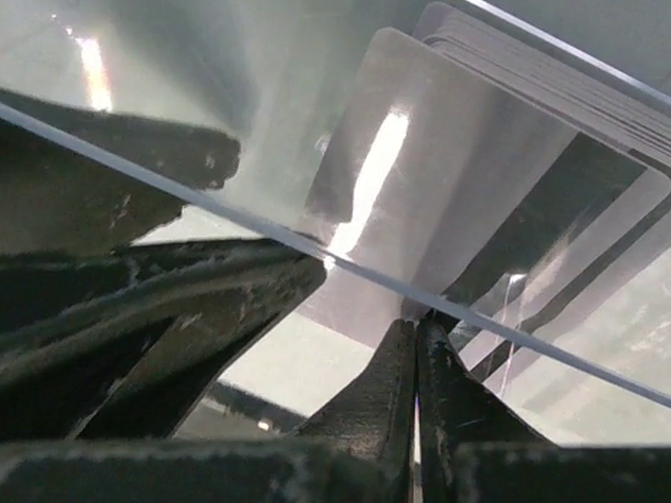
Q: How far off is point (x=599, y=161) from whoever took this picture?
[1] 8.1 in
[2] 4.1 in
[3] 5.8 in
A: [2]
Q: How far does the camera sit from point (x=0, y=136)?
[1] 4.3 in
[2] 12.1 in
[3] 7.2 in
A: [1]
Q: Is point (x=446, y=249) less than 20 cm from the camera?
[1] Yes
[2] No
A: [1]
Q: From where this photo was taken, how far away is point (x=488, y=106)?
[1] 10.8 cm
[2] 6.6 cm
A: [1]
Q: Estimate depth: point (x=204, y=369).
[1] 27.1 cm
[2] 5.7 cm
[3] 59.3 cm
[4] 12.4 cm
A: [4]
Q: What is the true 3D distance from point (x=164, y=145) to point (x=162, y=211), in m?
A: 0.018 m
